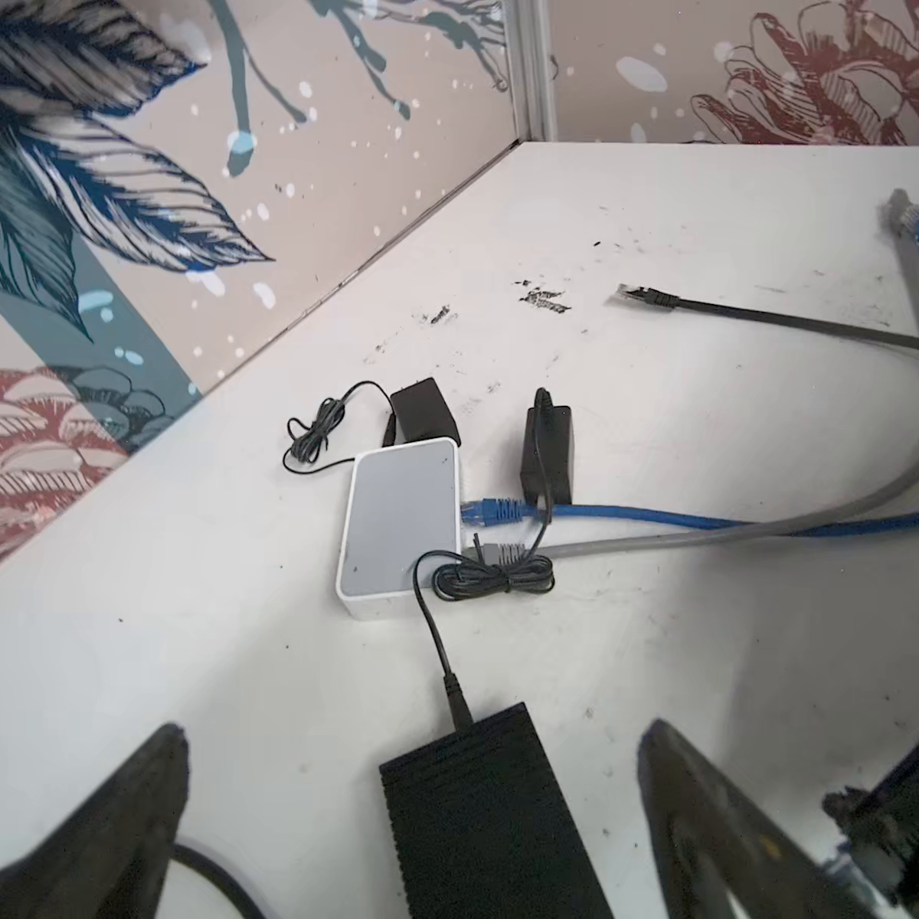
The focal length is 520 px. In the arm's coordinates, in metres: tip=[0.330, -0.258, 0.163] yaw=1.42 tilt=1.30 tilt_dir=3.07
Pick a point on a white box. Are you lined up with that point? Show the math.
White box: at (395, 517)
Where the gripper would land if lowered straight down: (507, 883)
Gap right in the picture ≈ -0.040 m
Gap up in the picture ≈ 0.162 m
Picture right, in the arm's axes = (cos(yaw), sin(yaw)) = (cos(1.42), sin(1.42)) = (0.150, 0.989)
Picture up, in the arm's axes = (-sin(yaw), cos(yaw)) = (-0.989, 0.150)
Move = gap right × picture right + gap up × picture up = -0.040 × (0.150, 0.989) + 0.162 × (-0.989, 0.150) = (-0.166, -0.015) m
Goal = tip + move = (0.330, -0.258) + (-0.166, -0.015) = (0.164, -0.273) m
Length of the move = √((-0.166)² + (-0.015)²) = 0.167 m
Lined up (within 0.02 m)? 0.167 ≥ 0.02, so no
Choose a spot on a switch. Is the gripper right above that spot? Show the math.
Switch: at (480, 803)
Where the gripper would land if lowered straight down: (507, 883)
Gap right in the picture ≈ -0.007 m
Gap up in the picture ≈ 0.023 m
Picture right, in the arm's axes = (cos(yaw), sin(yaw)) = (cos(1.42), sin(1.42)) = (0.150, 0.989)
Picture up, in the arm's axes = (-sin(yaw), cos(yaw)) = (-0.989, 0.150)
Move = gap right × picture right + gap up × picture up = -0.007 × (0.150, 0.989) + 0.023 × (-0.989, 0.150) = (-0.024, -0.003) m
Goal = tip + move = (0.330, -0.258) + (-0.024, -0.003) = (0.306, -0.261) m
Length of the move = √((-0.024)² + (-0.003)²) = 0.024 m
Lined up (within 0.02 m)? 0.024 ≥ 0.02, so no
